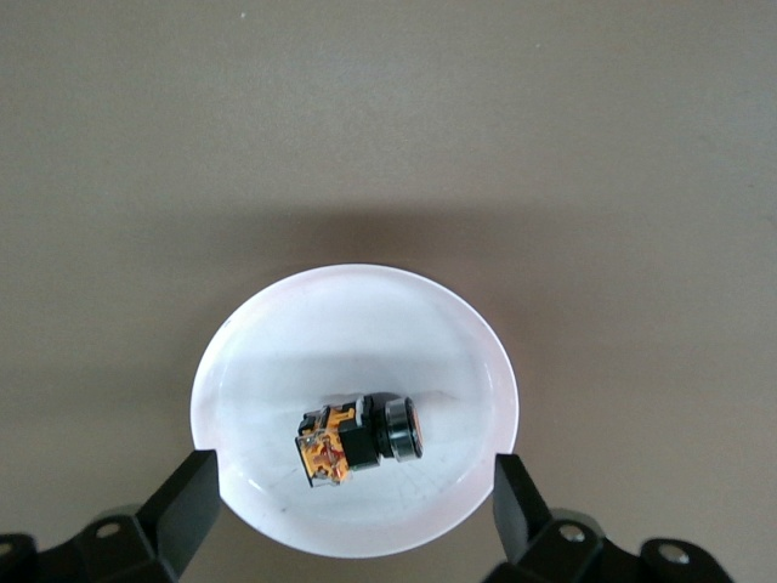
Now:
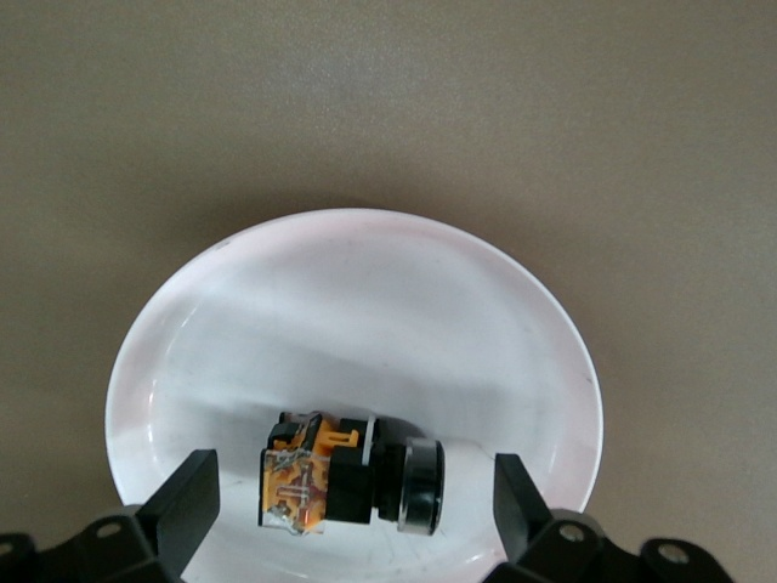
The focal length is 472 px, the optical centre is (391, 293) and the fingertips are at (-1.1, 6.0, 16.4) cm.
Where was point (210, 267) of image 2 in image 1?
[225, 339]
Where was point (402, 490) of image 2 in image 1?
[389, 435]
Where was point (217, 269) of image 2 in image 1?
[230, 338]
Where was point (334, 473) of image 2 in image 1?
[343, 437]
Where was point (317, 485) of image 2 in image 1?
[336, 448]
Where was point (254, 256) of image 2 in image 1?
[250, 323]
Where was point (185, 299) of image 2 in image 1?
[218, 363]
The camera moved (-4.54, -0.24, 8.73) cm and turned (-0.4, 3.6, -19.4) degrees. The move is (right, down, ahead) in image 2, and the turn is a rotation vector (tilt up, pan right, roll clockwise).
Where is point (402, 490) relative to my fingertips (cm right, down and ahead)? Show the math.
Match in image 1: (389, 435)
Lens distortion: small
Without the rotation = (389, 435) rotated by (0.4, -3.6, 19.4) degrees = (313, 418)
Disparity in x = 313 - 402 = -89 px
Pixels from centre = 313 - 391 = -78 px
Depth = (focal length * move right - pixels from centre * move ahead) / disparity = (472 * (-4.54) - (-78) * 8.73) / (-89) = (-2142.88 - (-680.94)) / (-89) = -1461.94 / (-89) = 16.4 cm
Right of the camera = (x - centre x) * depth / focal length = (402 - 391) * 16.4 / 472 = 0.4 cm
Down from the camera = (y - centre y) * depth / focal length = (490 - 293) * 16.4 / 472 = 6.8 cm
Offset = (right, down, depth) - fingertips = (0.4, 6.8, 16.4) - (-1.1, 6.0, 16.4) = (1.5, 0.8, 0.0) cm
Between the fingers? yes
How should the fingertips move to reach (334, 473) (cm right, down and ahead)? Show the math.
Match in image 1: (343, 437)
Lens distortion: small
Without the rotation = (343, 437) rotated by (0.4, -3.6, 19.4) degrees = (268, 406)
Disparity in y = 406 - 473 = -67 px
Pixels from centre = 406 - 293 = 113 px
Depth = (focal length * move down - pixels from centre * move ahead) / disparity = (472 * (-0.24) - 113 * 8.73) / (-67) = (-113.28 - 986.49) / (-67) = -1099.77 / (-67) = 16.4 cm
Right of the camera = (x - centre x) * depth / focal length = (334 - 391) * 16.4 / 472 = -2.0 cm
Down from the camera = (y - centre y) * depth / focal length = (473 - 293) * 16.4 / 472 = 6.3 cm
Offset = (right, down, depth) - fingertips = (-2.0, 6.3, 16.4) - (-1.1, 6.0, 16.4) = (-0.9, 0.3, 0.0) cm
Between the fingers? yes
